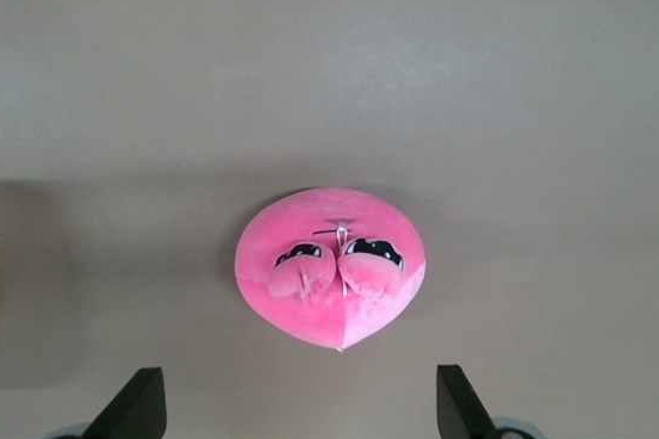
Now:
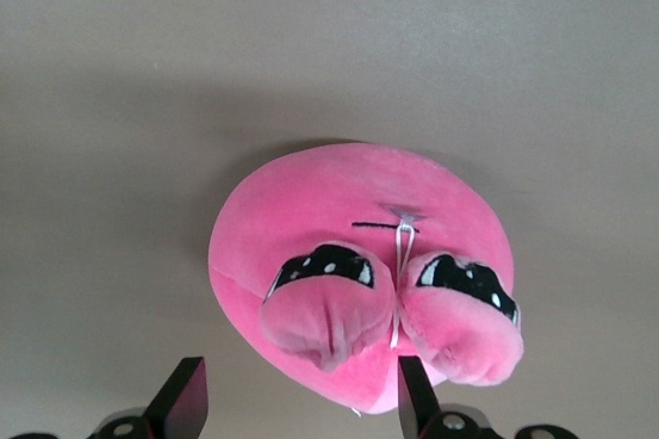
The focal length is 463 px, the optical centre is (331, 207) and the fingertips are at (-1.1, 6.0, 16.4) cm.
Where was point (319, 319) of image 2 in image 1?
[295, 275]
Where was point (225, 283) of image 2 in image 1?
[248, 283]
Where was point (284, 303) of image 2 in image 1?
[283, 274]
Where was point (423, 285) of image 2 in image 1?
[348, 253]
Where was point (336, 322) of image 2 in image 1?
[303, 274]
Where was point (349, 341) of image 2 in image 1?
[311, 281]
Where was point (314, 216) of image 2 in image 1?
[291, 233]
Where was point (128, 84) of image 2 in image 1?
[166, 178]
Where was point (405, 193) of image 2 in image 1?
[342, 212]
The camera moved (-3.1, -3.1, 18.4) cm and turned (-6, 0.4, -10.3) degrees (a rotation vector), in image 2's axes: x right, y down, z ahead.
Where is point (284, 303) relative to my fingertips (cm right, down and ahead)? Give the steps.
Same point in image 1: (283, 274)
Lens distortion: small
Without the rotation = (283, 274) rotated by (6, -0.4, 10.3) degrees = (273, 216)
Disparity in y = 216 − 303 = -87 px
Pixels from centre = 216 − 207 = 9 px
Depth = (focal length × move down − pixels from centre × move ahead) / disparity = (463 × (-3.1) − 9 × 18.4) / (-87) = (-1435.3 − 165.6) / (-87) = -1600.9 / (-87) = 18.4 cm
Right of the camera = (x − centre x) × depth / focal length = (284 − 331) × 18.4 / 463 = -1.9 cm
Down from the camera = (y − centre y) × depth / focal length = (303 − 207) × 18.4 / 463 = 3.8 cm
From the fingertips = (right, down, depth) − fingertips = (-1.9, 3.8, 18.4) − (-1.1, 6.0, 16.4) = (-0.8, -2.2, 2.0) cm
Between the fingers? no
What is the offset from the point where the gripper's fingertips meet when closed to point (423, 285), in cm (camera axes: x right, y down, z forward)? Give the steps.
Same point in image 1: (348, 253)
Lens distortion: small
Without the rotation = (348, 253) rotated by (6, -0.4, 10.3) degrees = (341, 207)
Disparity in x = 341 − 423 = -82 px
Pixels from centre = 341 − 331 = 10 px
Depth = (focal length × move right − pixels from centre × move ahead) / disparity = (463 × (-3.1) − 10 × 18.4) / (-82) = (-1435.3 − 184) / (-82) = -1619.3 / (-82) = 19.7 cm
Right of the camera = (x − centre x) × depth / focal length = (423 − 331) × 19.7 / 463 = 3.9 cm
Down from the camera = (y − centre y) × depth / focal length = (285 − 207) × 19.7 / 463 = 3.3 cm
From the fingertips = (right, down, depth) − fingertips = (3.9, 3.3, 19.7) − (-1.1, 6.0, 16.4) = (5.0, -2.7, 3.3) cm
Between the fingers? no
